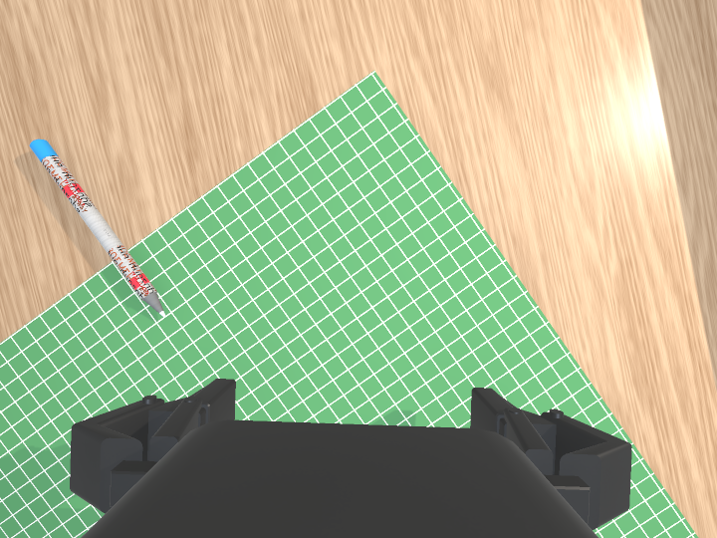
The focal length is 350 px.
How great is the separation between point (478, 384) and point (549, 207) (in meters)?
0.097

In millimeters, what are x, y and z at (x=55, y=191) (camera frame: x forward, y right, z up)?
(180, -158, 40)

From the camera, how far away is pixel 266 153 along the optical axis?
0.576 ft

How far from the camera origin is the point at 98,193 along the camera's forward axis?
0.590 feet

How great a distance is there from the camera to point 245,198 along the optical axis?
6.95 inches

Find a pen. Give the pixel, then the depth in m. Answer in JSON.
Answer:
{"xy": [97, 223], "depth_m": 0.171}

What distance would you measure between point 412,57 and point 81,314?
216 millimetres

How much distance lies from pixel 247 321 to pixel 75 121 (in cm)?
13.6

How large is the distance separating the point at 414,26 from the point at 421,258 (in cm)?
11.7

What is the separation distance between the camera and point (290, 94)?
0.579 feet

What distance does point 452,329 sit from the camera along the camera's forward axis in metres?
0.177

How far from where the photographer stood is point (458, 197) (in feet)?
0.574

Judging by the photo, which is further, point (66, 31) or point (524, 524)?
point (66, 31)

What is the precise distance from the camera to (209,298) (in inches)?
7.04

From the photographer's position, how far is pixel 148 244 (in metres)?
0.178

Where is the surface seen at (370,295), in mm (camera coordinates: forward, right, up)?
(177, 6, -14)

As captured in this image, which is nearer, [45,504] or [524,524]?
[524,524]
